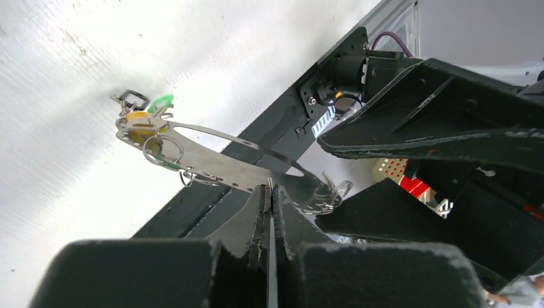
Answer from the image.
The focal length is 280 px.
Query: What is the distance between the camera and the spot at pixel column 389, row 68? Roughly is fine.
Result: 40 centimeters
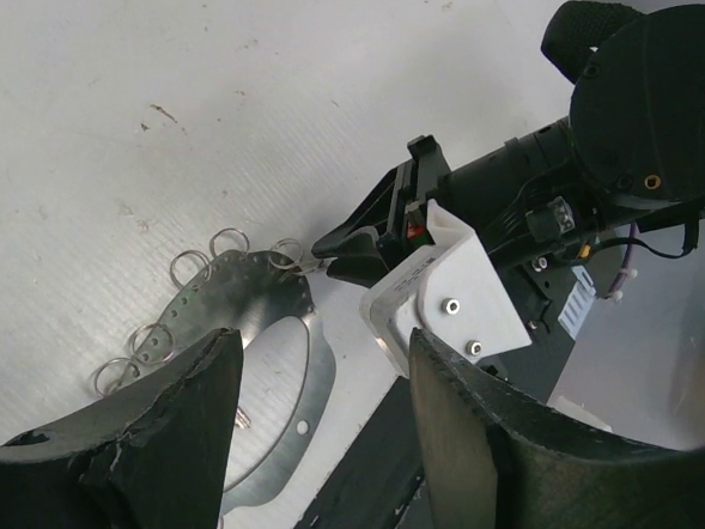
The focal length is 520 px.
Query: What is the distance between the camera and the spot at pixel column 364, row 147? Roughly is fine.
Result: 39 centimeters
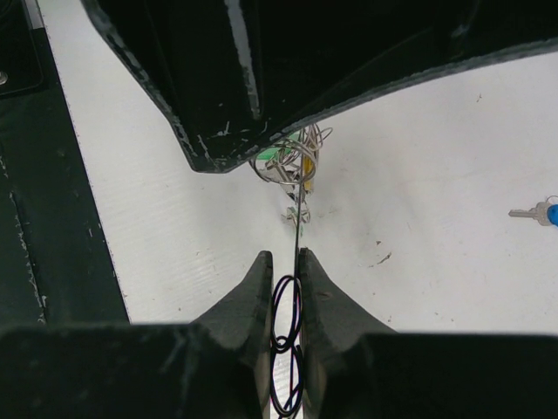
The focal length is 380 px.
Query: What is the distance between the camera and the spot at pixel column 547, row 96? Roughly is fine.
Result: 42 centimeters
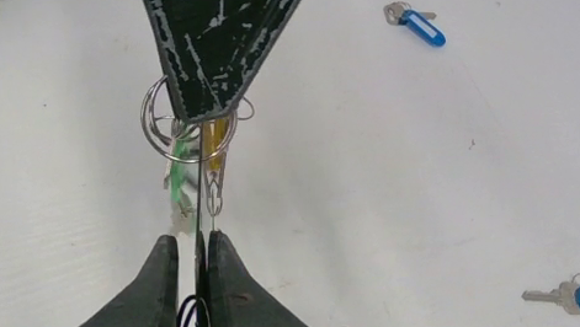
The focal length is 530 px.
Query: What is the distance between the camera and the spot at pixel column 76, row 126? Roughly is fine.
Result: 40 centimeters
